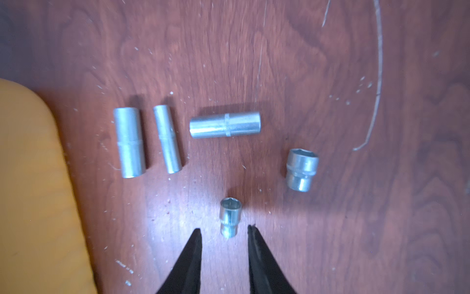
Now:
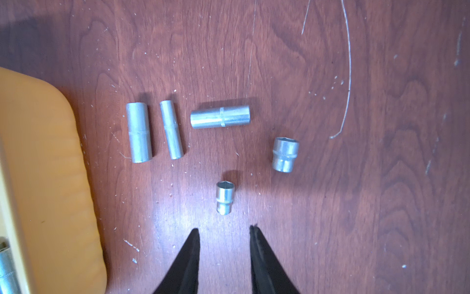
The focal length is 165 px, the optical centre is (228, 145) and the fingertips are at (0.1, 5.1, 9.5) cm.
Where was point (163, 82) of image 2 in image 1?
[157, 83]
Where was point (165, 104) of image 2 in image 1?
[160, 110]
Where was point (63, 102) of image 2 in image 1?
[41, 106]
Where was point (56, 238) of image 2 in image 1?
[33, 270]
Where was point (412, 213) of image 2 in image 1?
[447, 237]
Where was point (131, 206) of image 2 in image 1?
[123, 223]
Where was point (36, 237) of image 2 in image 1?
[6, 274]
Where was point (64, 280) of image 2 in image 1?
out of view
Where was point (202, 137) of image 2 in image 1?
[204, 147]
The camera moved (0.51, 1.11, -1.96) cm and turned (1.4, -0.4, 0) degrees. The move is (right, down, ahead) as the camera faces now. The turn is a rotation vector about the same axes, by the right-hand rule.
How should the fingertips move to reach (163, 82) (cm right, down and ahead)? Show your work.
Match in image 1: (157, 83)
Lens distortion: small
Without the rotation = (157, 83) rotated by (-1.4, 0.4, 0) degrees = (159, 88)
Shift in y = 88 - 82 = 6 px, too small to triangulate
Depth ≈ 14.6 cm
Right of the camera ≈ -5.8 cm
Down from the camera ≈ -5.2 cm
From the fingertips = (right, down, depth) - fingertips = (-5.8, -5.2, 14.6) - (0.1, 5.1, 9.5) = (-5.9, -10.3, 5.1) cm
Would the fingertips close on that exact spot? no
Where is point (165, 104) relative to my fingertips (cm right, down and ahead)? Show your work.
Match in image 1: (160, 110)
Lens distortion: small, but non-square pixels can throw off triangulation
Depth ≈ 13.7 cm
Right of the camera ≈ -5.3 cm
Down from the camera ≈ -3.1 cm
From the fingertips = (right, down, depth) - fingertips = (-5.3, -3.1, 13.7) - (0.1, 5.1, 9.5) = (-5.4, -8.2, 4.2) cm
Would the fingertips close on that exact spot? no
